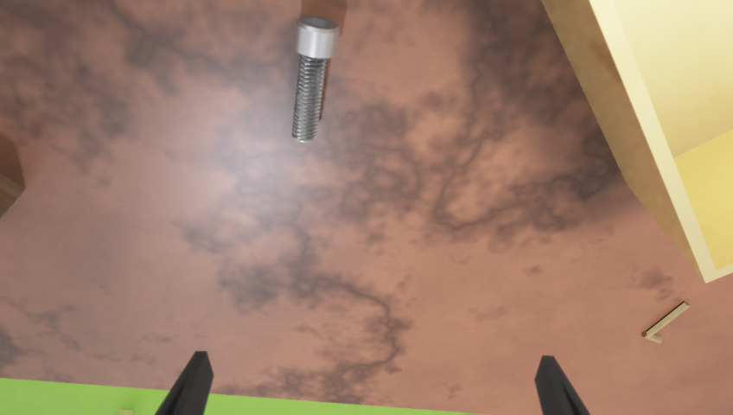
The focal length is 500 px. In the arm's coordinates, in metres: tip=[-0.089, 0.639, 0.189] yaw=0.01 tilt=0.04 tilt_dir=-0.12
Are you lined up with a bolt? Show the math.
Bolt: at (311, 71)
Spot straight below the gripper: (364, 128)
Offset right in the picture ≈ -0.022 m
Offset up in the picture ≈ 0.034 m
Picture right, in the arm's axes = (cos(yaw), sin(yaw)) = (cos(0.01), sin(0.01)) = (1.000, 0.010)
Picture up, in the arm's axes = (-sin(yaw), cos(yaw)) = (-0.010, 1.000)
Move = offset right · picture right + offset up · picture up = -0.022 · (1.000, 0.010) + 0.034 · (-0.010, 1.000) = (-0.022, 0.034) m
Target = tip + move = (-0.089, 0.639) + (-0.022, 0.034) = (-0.111, 0.673) m
Distance to move = √((-0.022)² + 0.034²) = 0.040 m
Lined up (within 0.02 m)? 0.040 ≥ 0.02, so no
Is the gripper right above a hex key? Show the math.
Hex key: at (664, 322)
Spot straight below the gripper: (364, 128)
Offset right in the picture ≈ 0.197 m
Offset up in the picture ≈ -0.143 m
Picture right, in the arm's axes = (cos(yaw), sin(yaw)) = (cos(0.01), sin(0.01)) = (1.000, 0.010)
Picture up, in the arm's axes = (-sin(yaw), cos(yaw)) = (-0.010, 1.000)
Move = offset right · picture right + offset up · picture up = 0.197 · (1.000, 0.010) + (-0.143) · (-0.010, 1.000) = (0.198, -0.141) m
Target = tip + move = (-0.089, 0.639) + (0.198, -0.141) = (0.109, 0.498) m
Distance to move = √(0.198² + (-0.141)²) = 0.243 m
Lined up (within 0.02 m)? 0.243 ≥ 0.02, so no
